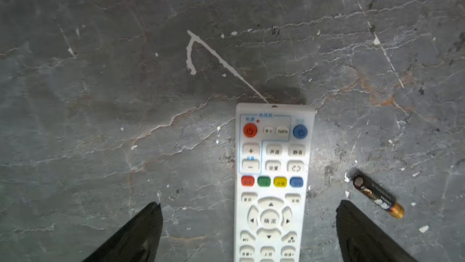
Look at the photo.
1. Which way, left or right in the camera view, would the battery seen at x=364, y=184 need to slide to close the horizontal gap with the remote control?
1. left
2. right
1
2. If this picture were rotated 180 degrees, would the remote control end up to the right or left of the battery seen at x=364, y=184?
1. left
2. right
2
